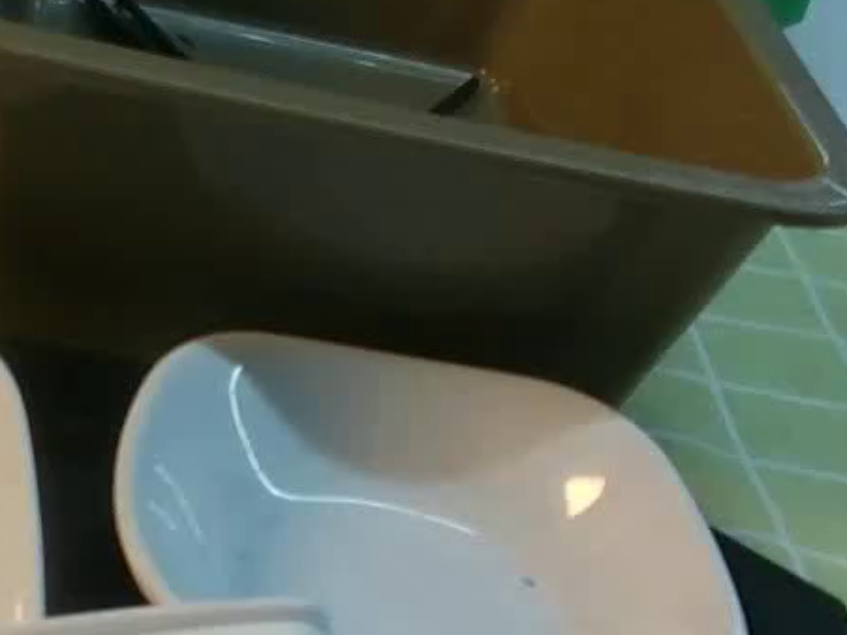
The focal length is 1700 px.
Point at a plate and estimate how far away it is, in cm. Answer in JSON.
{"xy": [419, 493], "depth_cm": 39.1}
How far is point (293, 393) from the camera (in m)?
0.388
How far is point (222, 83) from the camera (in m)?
0.364
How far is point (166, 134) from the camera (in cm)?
37.5
